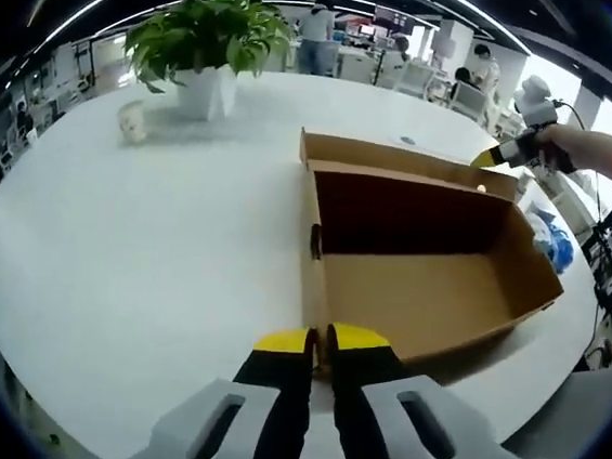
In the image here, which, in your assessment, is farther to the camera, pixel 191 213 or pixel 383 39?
pixel 383 39

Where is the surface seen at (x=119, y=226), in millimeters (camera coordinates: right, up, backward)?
(-250, 3, -233)

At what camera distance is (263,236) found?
0.831 ft

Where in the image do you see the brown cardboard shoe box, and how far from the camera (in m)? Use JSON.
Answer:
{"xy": [425, 288], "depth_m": 0.222}

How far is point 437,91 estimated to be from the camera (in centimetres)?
296.3

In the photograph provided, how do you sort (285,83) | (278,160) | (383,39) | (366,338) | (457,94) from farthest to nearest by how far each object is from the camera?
(383,39), (457,94), (285,83), (278,160), (366,338)

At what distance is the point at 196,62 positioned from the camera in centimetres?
30.7

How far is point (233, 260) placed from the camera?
0.23 meters

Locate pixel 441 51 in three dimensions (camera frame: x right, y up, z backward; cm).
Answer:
(205.3, 275.5, -226.1)

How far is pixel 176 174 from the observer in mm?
308

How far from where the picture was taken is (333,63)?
219.7 centimetres

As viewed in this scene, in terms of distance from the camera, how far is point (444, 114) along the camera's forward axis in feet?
2.58

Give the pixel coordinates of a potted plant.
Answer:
(209, 41)

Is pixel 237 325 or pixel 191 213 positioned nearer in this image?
pixel 237 325

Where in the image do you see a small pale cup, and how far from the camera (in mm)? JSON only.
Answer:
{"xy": [133, 120], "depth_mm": 332}

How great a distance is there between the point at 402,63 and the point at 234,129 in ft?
8.48

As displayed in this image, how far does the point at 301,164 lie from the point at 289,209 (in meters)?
0.10

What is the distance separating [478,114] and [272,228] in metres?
3.08

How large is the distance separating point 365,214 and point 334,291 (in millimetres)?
81

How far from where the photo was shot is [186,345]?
0.538ft
